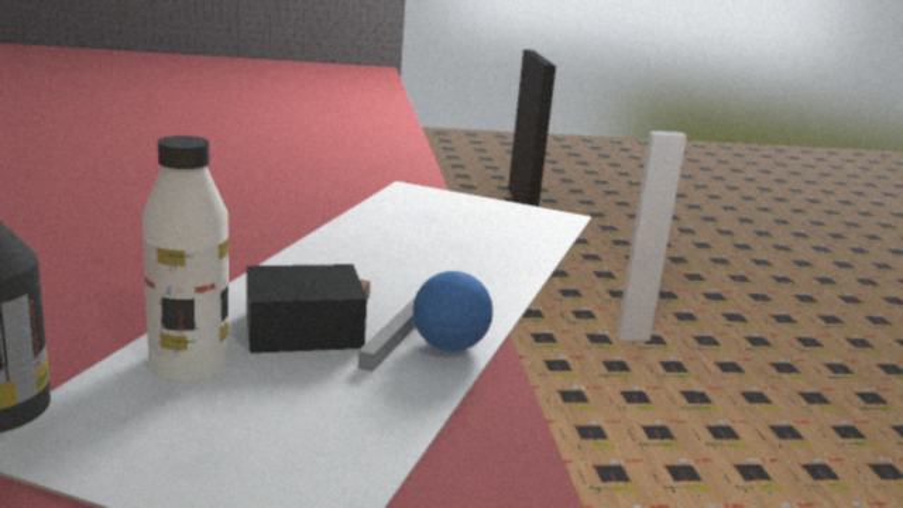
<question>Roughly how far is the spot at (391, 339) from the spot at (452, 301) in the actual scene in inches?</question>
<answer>2.1</answer>
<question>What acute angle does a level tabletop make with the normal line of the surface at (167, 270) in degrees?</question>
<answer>0</answer>
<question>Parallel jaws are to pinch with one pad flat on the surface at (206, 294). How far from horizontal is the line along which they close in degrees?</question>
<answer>0</answer>
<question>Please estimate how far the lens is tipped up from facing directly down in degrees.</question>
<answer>69</answer>
